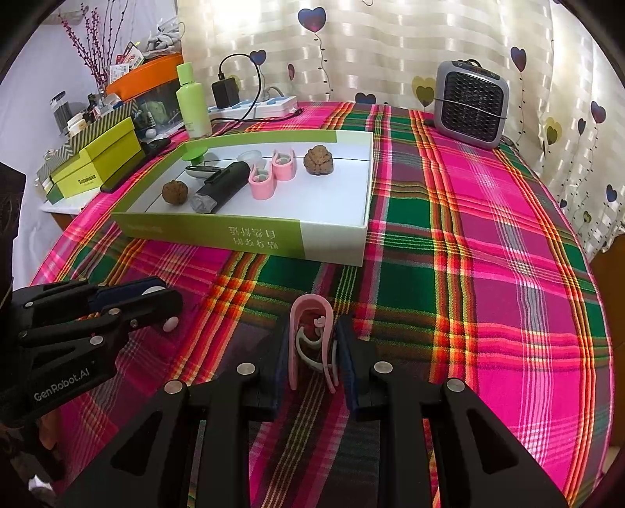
Query: camera to the pink clip @ (311,340) longer than camera to point (340,191)?
A. Yes
B. No
Result: B.
Query: Range to point (259,70)?
A. 458 mm
B. 307 mm
C. 682 mm
D. 1016 mm
Result: A.
Query: Given 900 mm, is point (174,87) nearer the camera than that?
A. Yes
B. No
Result: A.
Query: Which sits closer to the camera, point (467,110) or point (390,308), in this frame?
A. point (390,308)
B. point (467,110)
Result: A.
Query: Tell me how far into the scene point (365,306) sits, measured from the camera.
A. 256 mm
B. 70 mm
C. 487 mm
D. 134 mm
Result: D.
Query: How far does point (379,118) lie from the point of view of this shot?
A. 346 mm
B. 1239 mm
C. 655 mm
Result: A.
